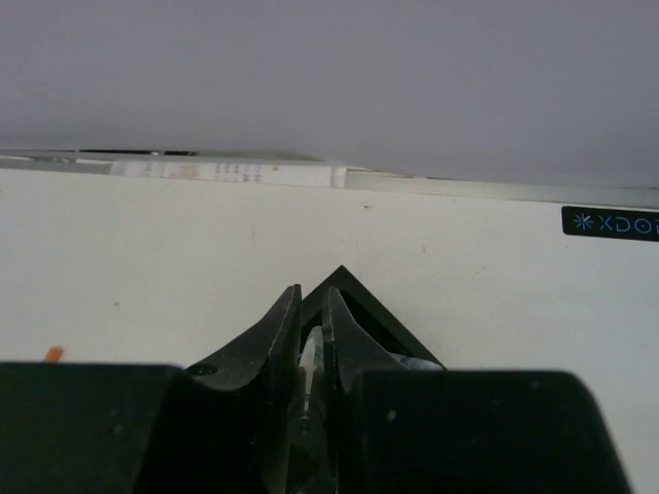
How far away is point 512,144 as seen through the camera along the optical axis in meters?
0.420

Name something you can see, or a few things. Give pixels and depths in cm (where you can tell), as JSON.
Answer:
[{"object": "dark label", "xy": [610, 223], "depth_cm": 41.5}, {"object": "clear pen", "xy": [310, 376]}]

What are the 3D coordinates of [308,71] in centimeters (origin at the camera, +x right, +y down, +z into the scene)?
(-2.0, -17.0, 37.6)

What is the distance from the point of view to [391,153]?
0.470 metres

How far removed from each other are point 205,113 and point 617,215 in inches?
18.16

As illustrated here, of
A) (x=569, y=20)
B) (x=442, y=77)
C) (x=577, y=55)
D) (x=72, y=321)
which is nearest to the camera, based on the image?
(x=569, y=20)

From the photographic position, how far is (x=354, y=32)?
0.329 metres

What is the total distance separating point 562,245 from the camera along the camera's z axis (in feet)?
1.355

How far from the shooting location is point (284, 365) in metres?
0.101

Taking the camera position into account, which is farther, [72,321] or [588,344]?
[72,321]

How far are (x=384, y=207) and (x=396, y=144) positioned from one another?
0.235ft

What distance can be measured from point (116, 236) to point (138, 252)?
4.1cm

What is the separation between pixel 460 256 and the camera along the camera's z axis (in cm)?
42.3

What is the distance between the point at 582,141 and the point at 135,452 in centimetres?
47.2

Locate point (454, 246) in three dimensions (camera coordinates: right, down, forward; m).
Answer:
(0.133, -0.007, 0.428)

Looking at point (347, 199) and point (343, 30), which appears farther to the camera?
point (347, 199)

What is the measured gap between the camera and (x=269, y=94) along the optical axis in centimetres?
41.4

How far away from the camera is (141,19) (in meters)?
0.348
